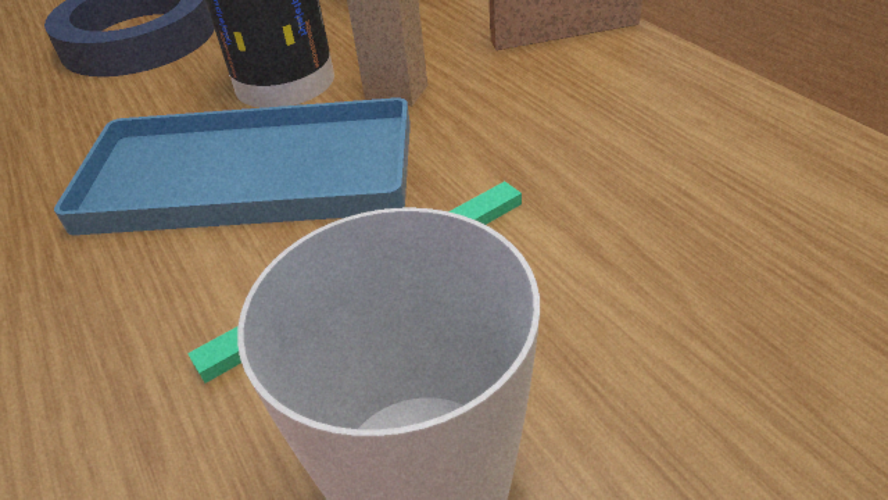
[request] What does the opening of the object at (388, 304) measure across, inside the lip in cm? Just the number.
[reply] 7
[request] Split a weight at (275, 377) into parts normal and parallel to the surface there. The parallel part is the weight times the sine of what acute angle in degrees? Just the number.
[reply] 85
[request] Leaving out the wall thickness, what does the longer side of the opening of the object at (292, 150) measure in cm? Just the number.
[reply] 16
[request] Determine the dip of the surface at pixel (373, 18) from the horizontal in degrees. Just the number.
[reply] 90
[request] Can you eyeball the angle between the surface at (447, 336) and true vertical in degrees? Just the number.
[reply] 7
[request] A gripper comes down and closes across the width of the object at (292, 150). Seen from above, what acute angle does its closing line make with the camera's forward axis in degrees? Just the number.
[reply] 0
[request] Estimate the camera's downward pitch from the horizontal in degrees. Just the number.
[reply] 43
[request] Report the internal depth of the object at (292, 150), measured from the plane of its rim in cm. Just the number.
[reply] 1
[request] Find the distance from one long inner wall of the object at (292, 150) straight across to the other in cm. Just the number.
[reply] 8
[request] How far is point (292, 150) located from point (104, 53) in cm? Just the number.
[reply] 17
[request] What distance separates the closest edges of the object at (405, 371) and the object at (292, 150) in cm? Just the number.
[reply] 11
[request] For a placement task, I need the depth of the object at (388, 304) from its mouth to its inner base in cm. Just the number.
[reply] 8
